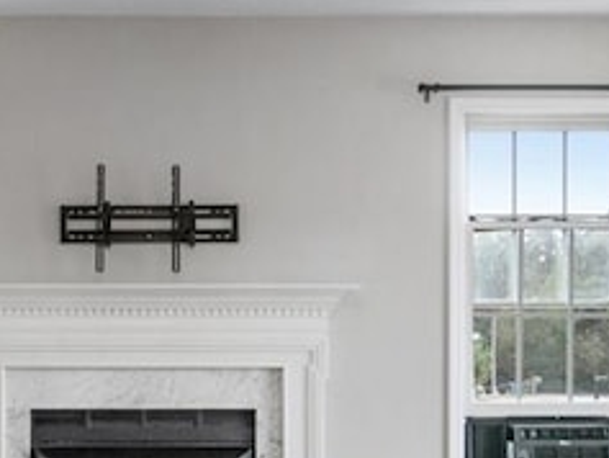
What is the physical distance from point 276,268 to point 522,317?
3.60 feet

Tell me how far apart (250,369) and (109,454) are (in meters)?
0.69

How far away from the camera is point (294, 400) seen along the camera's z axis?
405 centimetres

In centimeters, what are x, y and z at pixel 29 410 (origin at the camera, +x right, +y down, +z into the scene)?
(-114, 75, 387)

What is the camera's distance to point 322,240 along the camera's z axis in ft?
13.6

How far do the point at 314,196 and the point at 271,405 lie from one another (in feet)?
2.93

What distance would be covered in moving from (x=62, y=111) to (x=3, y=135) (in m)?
0.27

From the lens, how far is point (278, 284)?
13.3ft

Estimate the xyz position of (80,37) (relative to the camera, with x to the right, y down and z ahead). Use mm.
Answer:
(-942, -804, 4065)

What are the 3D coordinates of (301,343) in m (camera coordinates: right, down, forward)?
(-0.02, 0.48, 4.05)

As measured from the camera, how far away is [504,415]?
428 centimetres

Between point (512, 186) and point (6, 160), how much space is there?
7.11 ft

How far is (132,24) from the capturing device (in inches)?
162

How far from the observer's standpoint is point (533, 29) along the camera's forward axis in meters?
4.39

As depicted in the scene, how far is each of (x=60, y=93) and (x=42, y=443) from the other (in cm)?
147

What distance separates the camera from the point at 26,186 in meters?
3.96

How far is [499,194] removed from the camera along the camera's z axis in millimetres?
4397

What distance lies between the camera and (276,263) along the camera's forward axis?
13.5 ft
